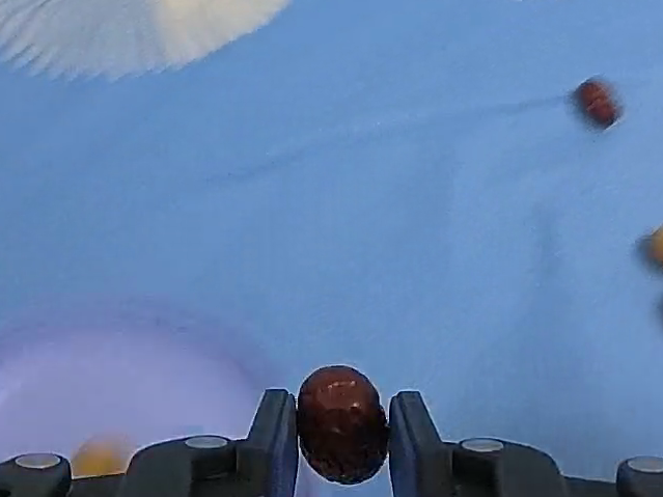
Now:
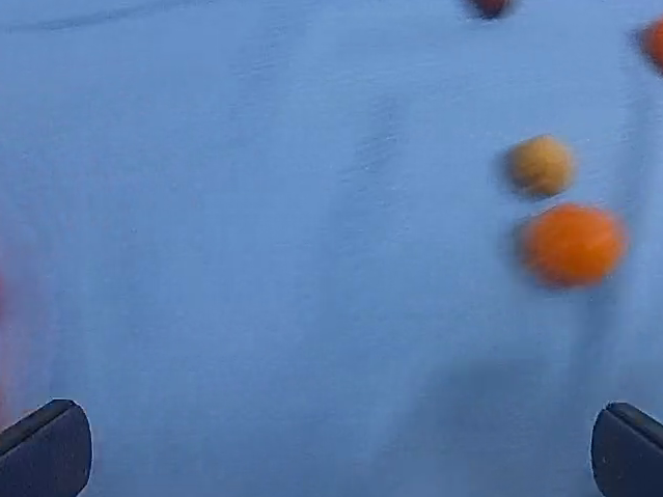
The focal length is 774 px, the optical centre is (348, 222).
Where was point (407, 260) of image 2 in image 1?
[587, 341]
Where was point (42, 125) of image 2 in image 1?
[254, 264]
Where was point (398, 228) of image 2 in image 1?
[575, 316]
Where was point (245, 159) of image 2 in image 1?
[440, 275]
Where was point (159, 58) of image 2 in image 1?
[343, 195]
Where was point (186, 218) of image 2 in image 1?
[404, 330]
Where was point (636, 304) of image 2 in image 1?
out of view
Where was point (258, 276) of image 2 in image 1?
[475, 370]
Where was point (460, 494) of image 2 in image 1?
out of view
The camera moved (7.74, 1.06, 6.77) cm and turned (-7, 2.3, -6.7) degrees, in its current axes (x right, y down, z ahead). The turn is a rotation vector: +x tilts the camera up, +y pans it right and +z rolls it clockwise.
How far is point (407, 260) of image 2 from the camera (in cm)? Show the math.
In image 1: (587, 341)
Lens distortion: too large to triangulate
Depth ≈ 32.4 cm
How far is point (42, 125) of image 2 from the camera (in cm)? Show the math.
In image 1: (254, 264)
Lens distortion: too large to triangulate
Depth ≈ 34.0 cm
